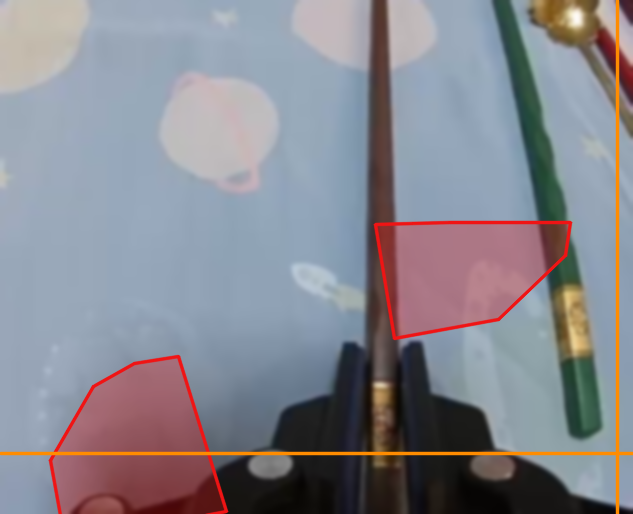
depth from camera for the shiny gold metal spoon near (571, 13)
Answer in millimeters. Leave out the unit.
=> 173
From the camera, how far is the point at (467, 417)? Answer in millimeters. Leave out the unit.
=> 94
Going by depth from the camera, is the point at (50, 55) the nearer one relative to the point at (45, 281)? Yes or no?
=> No.
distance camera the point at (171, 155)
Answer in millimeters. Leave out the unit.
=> 152
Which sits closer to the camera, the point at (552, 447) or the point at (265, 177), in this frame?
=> point at (552, 447)
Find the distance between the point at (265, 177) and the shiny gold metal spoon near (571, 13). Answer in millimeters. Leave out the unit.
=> 128
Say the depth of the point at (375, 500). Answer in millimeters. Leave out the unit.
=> 114
